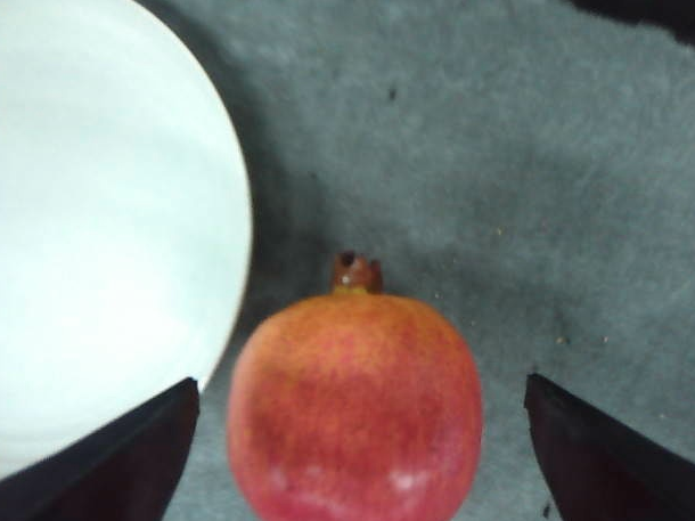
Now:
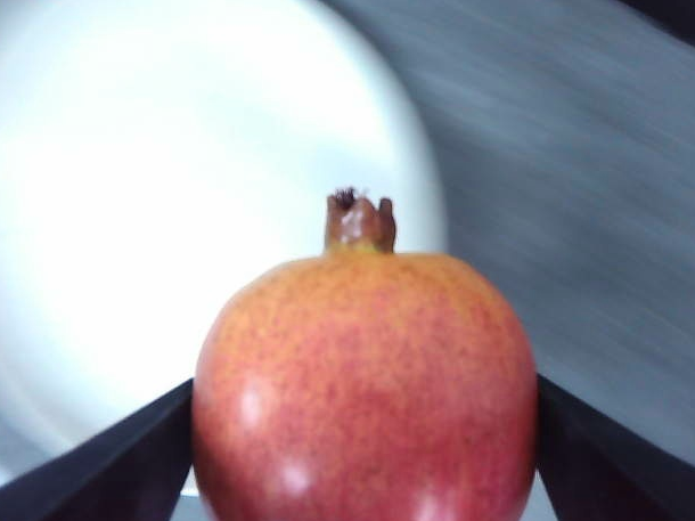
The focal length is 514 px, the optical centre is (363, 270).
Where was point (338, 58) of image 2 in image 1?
[124, 32]
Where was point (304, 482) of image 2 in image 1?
moved
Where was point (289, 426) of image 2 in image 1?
moved
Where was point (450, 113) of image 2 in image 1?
[256, 71]
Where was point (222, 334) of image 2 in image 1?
moved
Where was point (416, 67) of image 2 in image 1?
[214, 34]
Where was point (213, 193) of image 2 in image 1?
[36, 196]
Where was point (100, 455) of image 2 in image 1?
on the gripper
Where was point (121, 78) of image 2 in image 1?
out of view
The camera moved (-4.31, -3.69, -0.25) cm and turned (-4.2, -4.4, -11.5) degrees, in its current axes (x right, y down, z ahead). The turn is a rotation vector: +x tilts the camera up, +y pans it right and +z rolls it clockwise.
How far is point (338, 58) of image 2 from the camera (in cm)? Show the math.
Match in image 1: (124, 32)
Lens distortion: small
With the camera's turn undone = (124, 32) rotated by (4.2, 4.4, 11.5) degrees = (218, -48)
Shift in x = 218 − 338 = -120 px
Pixels from centre = 218 − 363 = -145 px
Depth = (focal length × move right − pixels from centre × move ahead) ÷ shift = (514 × (-4.31) − (-145) × (-0.25)) ÷ (-120) = (-2215.34 − 36.25) ÷ (-120) = -2251.59 ÷ (-120) = 18.8 cm
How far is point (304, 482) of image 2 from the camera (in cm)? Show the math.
Match in image 1: it moved, so can't triangulate
Depth by eye ≈ 8.5 cm
